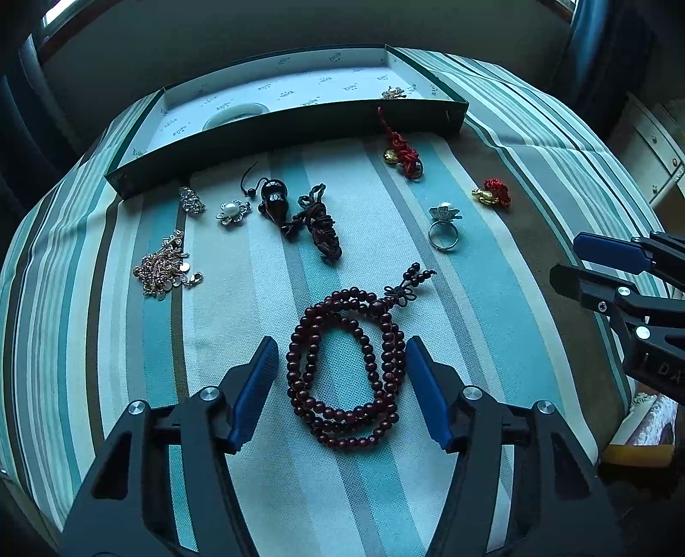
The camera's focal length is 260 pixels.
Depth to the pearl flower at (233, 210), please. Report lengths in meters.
0.157

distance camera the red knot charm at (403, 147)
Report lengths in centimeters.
17.6

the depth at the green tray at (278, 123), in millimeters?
170

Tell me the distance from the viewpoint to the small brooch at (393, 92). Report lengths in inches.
8.3

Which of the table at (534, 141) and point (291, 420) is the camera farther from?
table at (534, 141)

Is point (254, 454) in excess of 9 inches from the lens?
No.

